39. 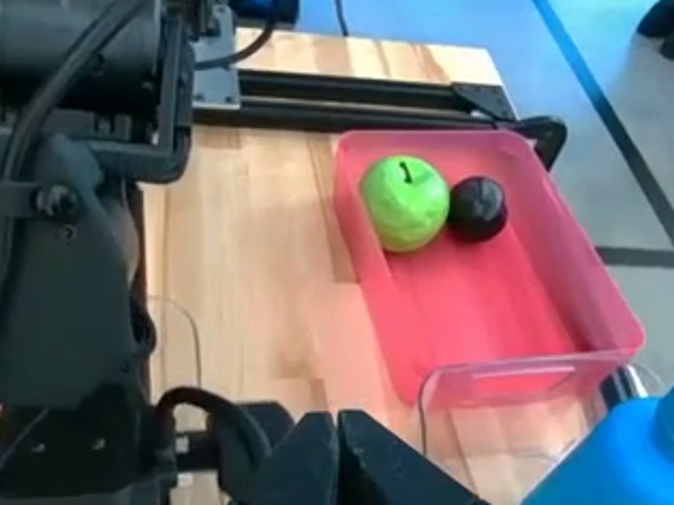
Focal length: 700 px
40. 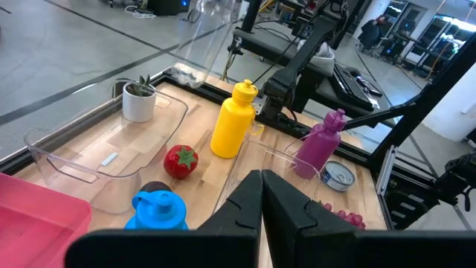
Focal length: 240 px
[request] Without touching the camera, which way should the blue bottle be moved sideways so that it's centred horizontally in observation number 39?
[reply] Left.
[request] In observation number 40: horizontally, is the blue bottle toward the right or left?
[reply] Left.
